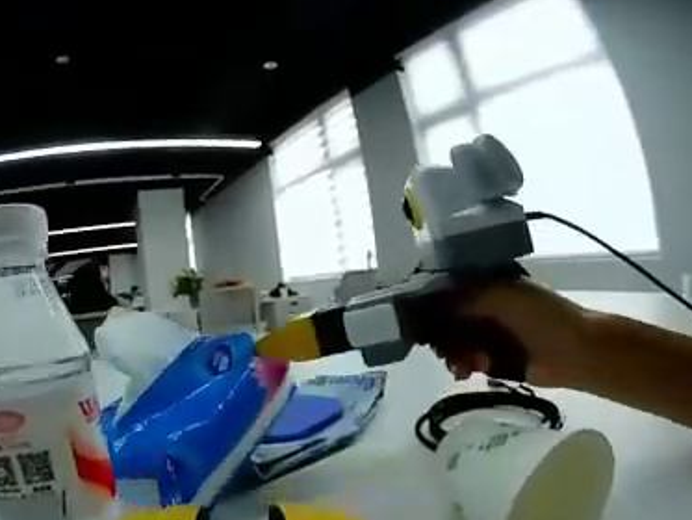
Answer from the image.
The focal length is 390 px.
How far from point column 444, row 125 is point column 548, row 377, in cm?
335.9 cm.
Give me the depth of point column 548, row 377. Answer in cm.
21.7 cm.
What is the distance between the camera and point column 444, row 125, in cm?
324.1 cm.
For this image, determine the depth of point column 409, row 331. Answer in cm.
21.8 cm.
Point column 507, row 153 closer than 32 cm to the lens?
Yes.
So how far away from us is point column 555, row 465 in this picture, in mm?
124 mm.
